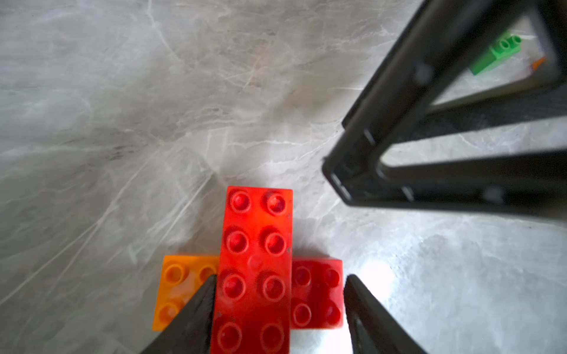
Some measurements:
TCP lateral offset to the orange brick at (178, 285): 53 mm to the left
